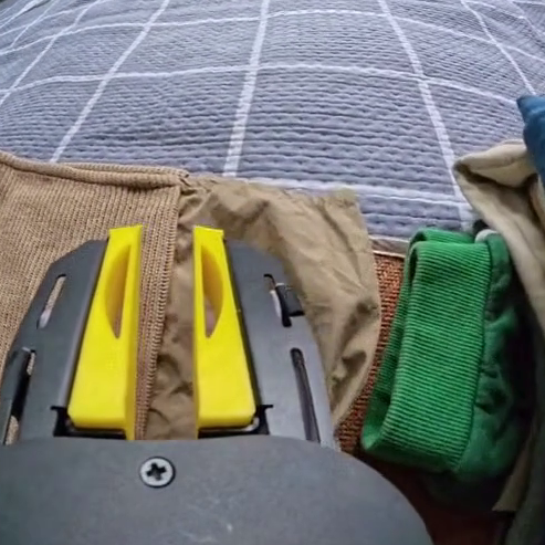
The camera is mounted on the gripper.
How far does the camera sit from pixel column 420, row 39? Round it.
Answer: roughly 42 cm
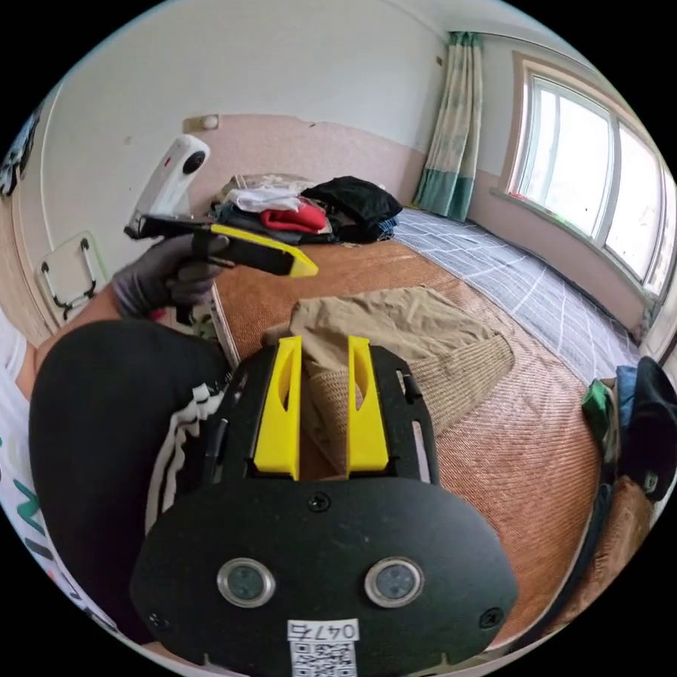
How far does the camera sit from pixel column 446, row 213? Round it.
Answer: roughly 191 cm
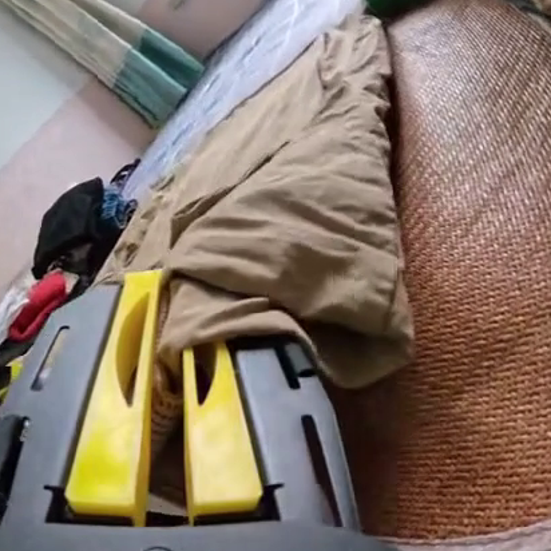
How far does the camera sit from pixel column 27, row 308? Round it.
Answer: roughly 96 cm
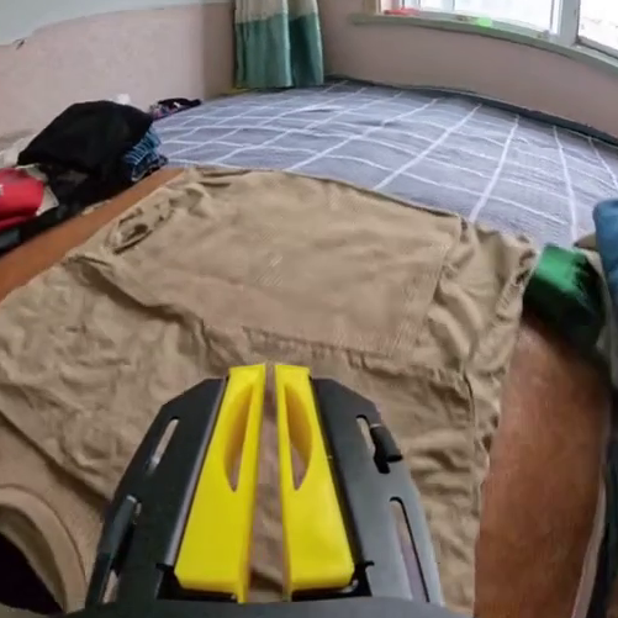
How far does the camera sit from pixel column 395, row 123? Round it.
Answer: roughly 133 cm
